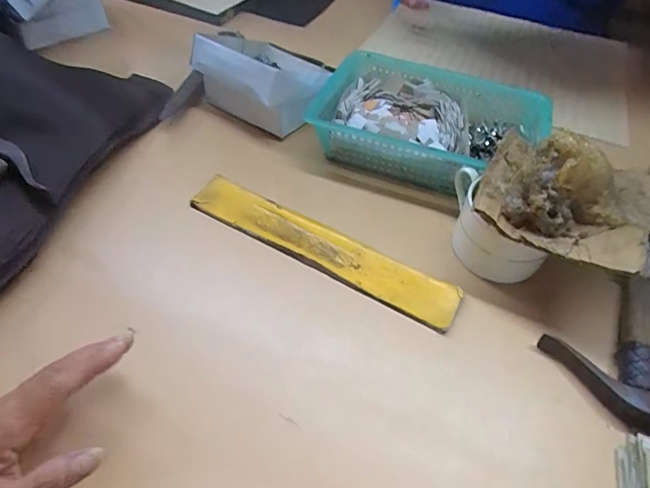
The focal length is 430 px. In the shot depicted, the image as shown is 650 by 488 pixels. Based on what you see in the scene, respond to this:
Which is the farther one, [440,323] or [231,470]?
[440,323]

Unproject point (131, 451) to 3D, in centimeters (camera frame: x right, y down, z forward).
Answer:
(-13.2, 14.1, 29.4)

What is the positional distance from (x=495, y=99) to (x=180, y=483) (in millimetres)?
483

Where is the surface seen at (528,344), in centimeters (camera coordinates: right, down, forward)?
(16.9, 8.3, 35.8)

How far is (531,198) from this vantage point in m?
0.331

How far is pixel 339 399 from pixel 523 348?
15.9 centimetres

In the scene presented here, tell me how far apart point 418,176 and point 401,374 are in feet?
0.703

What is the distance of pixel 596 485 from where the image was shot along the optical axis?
0.287m

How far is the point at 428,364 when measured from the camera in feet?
1.111

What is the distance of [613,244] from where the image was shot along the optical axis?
32.6cm

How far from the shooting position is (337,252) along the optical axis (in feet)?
1.322

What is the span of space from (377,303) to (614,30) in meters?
0.959

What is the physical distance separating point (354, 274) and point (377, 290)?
0.084 feet

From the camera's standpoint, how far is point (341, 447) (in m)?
0.296

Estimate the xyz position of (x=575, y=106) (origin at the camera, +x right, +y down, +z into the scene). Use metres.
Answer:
(0.340, -0.187, 0.585)

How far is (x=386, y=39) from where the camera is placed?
0.650m

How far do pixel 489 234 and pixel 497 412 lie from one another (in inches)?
5.36

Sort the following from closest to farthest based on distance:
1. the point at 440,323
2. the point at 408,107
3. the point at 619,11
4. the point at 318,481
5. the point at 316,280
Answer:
the point at 318,481
the point at 440,323
the point at 316,280
the point at 408,107
the point at 619,11

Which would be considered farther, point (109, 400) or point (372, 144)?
point (372, 144)

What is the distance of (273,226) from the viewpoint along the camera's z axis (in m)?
0.444

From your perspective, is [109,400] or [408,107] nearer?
[109,400]

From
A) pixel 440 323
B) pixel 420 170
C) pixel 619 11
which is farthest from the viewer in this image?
pixel 619 11

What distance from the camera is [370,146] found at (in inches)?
17.21
